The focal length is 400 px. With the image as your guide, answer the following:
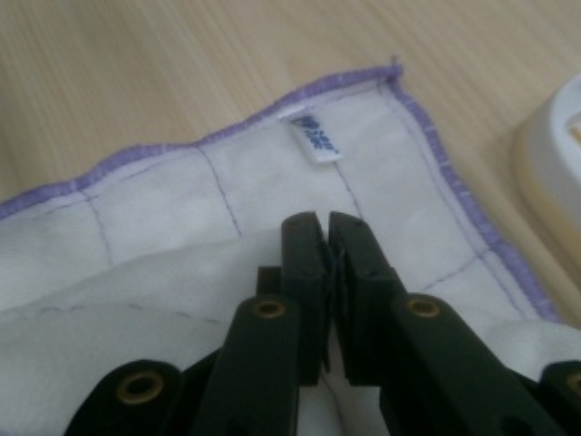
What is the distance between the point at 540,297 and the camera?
0.138 meters

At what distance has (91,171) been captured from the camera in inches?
5.71

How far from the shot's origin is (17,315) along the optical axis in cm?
10.2

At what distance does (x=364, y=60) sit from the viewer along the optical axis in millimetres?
175

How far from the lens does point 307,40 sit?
0.579ft

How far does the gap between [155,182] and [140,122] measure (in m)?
0.028

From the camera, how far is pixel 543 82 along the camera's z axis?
0.587ft

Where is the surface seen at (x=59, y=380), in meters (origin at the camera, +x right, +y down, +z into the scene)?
(-0.048, 0.034, 0.081)

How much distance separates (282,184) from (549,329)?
0.310ft

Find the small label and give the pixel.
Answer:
[313, 137]

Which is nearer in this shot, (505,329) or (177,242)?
(505,329)

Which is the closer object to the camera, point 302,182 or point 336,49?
point 302,182

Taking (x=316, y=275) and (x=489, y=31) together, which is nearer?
(x=316, y=275)

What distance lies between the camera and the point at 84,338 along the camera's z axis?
9.0cm

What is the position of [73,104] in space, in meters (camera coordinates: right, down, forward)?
(-0.086, -0.045, 0.155)

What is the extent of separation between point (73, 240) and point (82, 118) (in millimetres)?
50

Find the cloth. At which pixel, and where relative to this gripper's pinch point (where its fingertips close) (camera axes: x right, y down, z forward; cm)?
(126, 273), offset (-5.2, 0.9, -0.5)

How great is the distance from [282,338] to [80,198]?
0.369 ft

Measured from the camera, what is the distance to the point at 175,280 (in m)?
0.106
